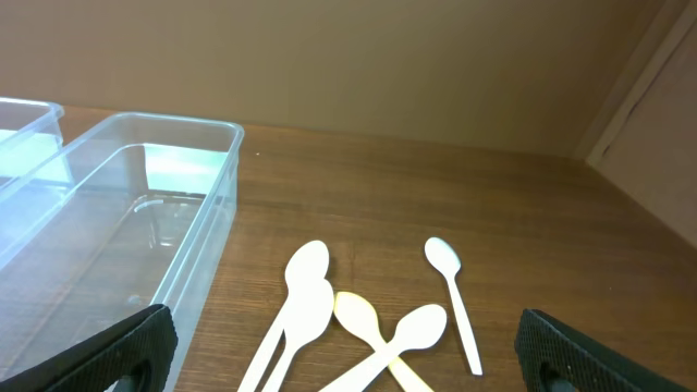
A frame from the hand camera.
Q: What's the along-axis gap between the gripper tips and the yellow spoon? (Unit: inches)
A: 6.5
Q: How far must the arm move sideways so the gripper is aligned with the yellow spoon? (Unit: inches)
A: 0.3 to the right
